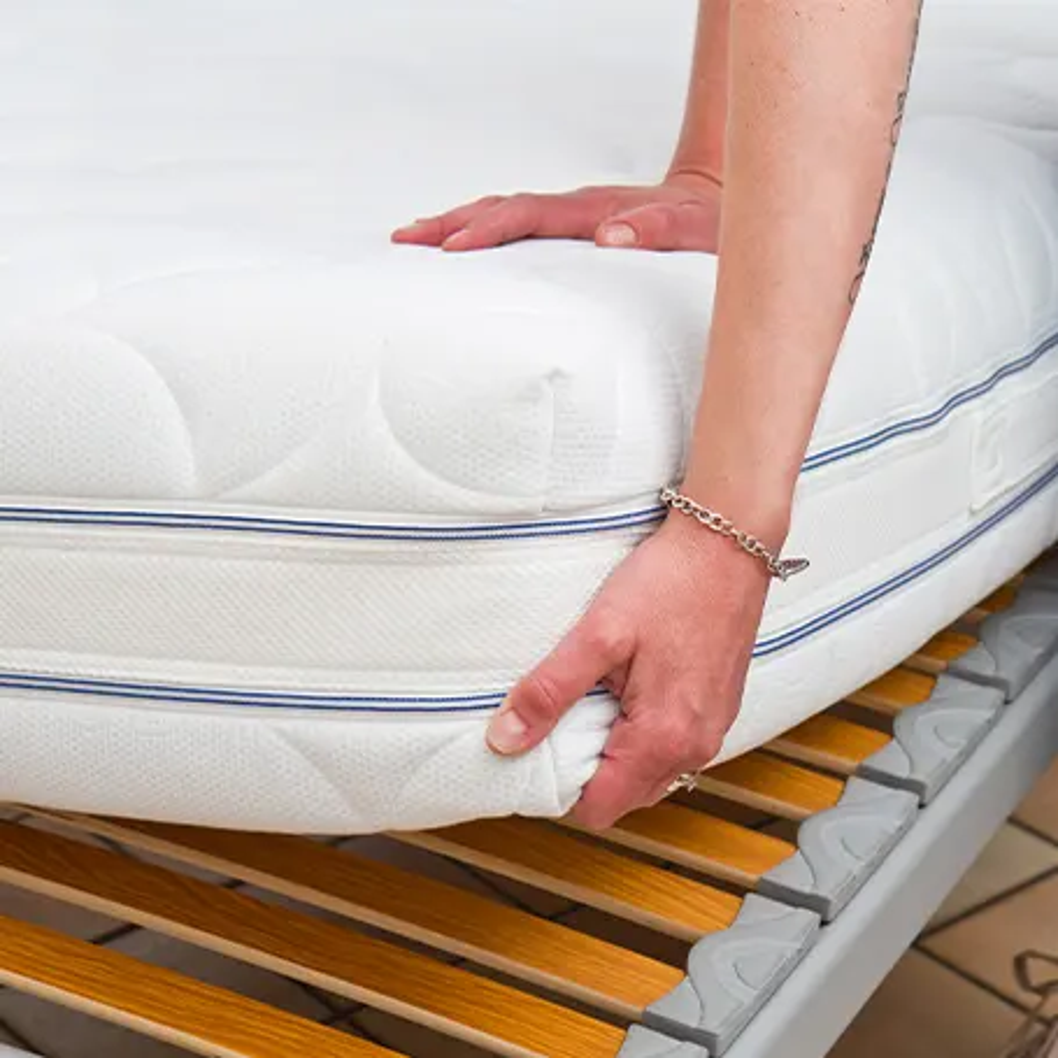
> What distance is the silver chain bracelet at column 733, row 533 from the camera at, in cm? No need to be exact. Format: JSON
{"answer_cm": 126}
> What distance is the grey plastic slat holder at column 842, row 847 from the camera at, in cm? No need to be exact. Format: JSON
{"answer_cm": 143}
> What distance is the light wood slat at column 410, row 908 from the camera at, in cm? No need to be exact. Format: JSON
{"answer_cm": 139}
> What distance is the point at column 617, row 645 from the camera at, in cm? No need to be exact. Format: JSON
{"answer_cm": 124}
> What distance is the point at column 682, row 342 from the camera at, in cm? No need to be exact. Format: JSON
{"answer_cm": 130}
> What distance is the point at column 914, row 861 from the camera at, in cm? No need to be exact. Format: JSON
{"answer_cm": 146}
